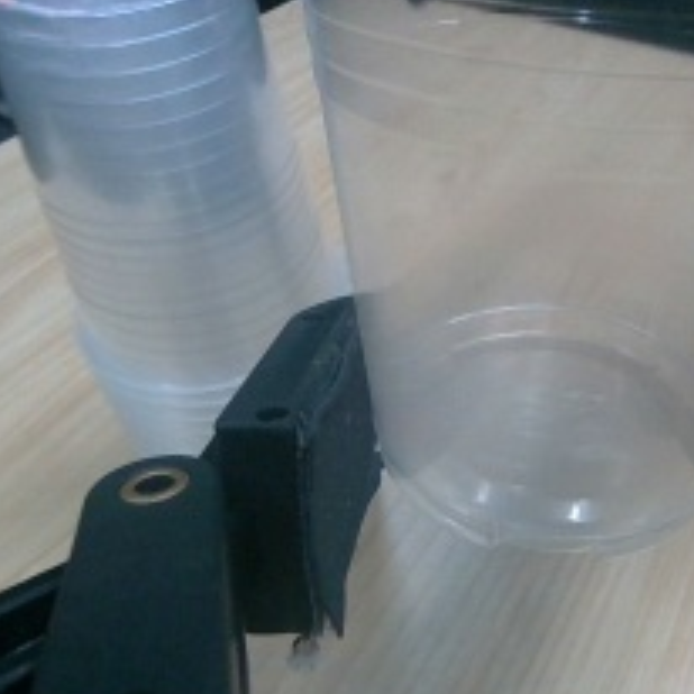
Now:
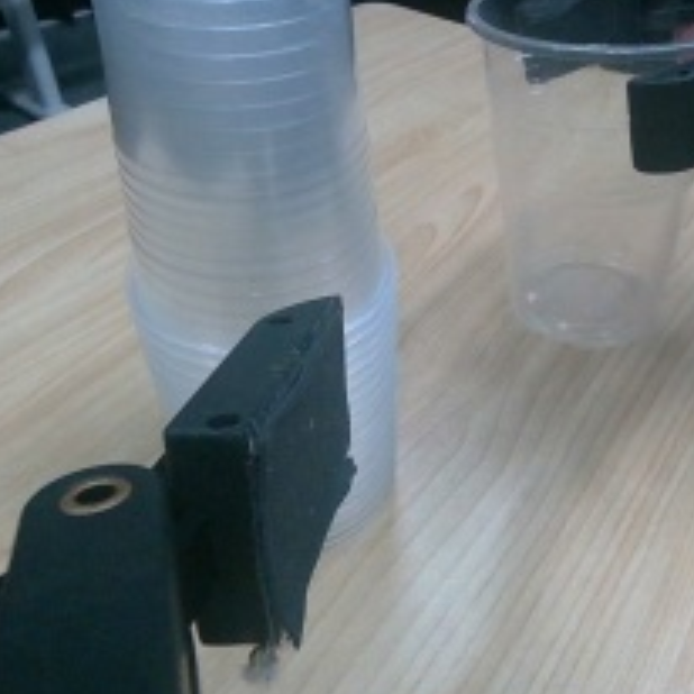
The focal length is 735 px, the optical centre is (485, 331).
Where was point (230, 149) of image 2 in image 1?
[152, 191]
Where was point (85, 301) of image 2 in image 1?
[62, 327]
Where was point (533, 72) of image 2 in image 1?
moved
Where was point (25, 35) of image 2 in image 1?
out of view
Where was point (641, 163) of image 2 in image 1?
moved
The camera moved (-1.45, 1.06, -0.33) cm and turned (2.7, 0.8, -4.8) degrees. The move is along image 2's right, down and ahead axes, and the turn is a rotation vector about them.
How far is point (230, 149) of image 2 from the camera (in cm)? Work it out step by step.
In image 1: (152, 191)
Lens distortion: small
Corrected for the turn = (152, 191) rotated by (-2.7, -0.8, 4.8) degrees = (154, 198)
Shift in x = 154 - 230 = -76 px
Pixels from centre = 154 - 485 = -331 px
Depth = (focal length · move right - pixels from centre · move ahead) / shift = (735 · (-1.45) - (-331) · (-0.33)) / (-76) = (-1065.75 - 109.23) / (-76) = -1174.98 / (-76) = 15.5 cm
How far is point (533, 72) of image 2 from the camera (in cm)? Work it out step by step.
In image 1: it moved, so can't triangulate
Estimated depth ≈ 18.0 cm
